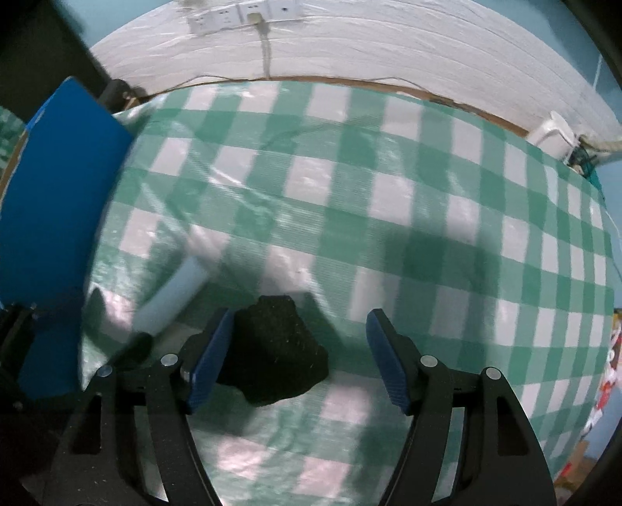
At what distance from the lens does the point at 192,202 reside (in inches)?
6.39

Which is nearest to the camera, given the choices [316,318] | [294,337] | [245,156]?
[294,337]

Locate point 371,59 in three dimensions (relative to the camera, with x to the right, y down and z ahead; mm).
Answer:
(204, -558, 509)

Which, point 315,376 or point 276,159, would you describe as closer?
point 315,376

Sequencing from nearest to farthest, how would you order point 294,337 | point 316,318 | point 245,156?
point 294,337 → point 316,318 → point 245,156

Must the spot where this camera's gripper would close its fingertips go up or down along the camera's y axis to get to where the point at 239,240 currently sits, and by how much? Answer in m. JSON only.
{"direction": "up", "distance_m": 0.044}

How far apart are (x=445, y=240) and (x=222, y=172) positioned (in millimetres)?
170

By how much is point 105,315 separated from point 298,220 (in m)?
0.170

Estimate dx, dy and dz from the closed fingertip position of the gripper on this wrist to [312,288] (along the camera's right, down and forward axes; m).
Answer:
(0.006, -0.014, 0.021)

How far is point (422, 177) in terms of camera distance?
0.504 ft

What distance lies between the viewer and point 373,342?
102 mm

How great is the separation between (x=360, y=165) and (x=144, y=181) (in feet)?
0.567

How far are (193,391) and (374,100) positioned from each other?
0.684 ft

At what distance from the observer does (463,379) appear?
65mm

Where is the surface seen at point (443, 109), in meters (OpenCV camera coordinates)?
(0.118, -0.118, 0.147)

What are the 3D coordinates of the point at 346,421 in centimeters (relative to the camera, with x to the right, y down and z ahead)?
(3.0, 11.1, 12.7)

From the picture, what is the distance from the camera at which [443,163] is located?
0.152 meters

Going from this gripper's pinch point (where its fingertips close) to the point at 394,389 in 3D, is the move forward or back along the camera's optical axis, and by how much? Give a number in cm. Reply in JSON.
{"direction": "back", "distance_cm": 5.7}

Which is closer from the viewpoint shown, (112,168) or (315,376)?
(315,376)

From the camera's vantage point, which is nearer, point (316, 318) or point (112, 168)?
point (316, 318)

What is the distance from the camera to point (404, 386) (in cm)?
6.5

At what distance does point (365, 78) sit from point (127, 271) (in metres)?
0.779

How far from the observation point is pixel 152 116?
0.175m

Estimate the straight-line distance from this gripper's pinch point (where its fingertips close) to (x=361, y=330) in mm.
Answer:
41

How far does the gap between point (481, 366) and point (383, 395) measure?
0.080 m

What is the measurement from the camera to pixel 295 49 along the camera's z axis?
0.520m

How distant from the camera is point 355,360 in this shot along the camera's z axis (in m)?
0.138
